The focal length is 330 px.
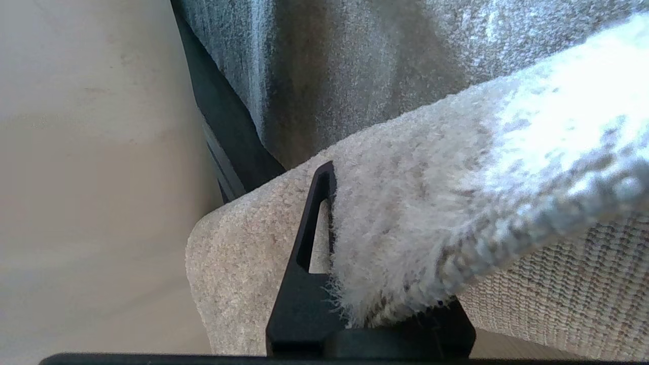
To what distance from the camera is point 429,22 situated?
17.9 cm

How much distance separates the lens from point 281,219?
0.16 metres
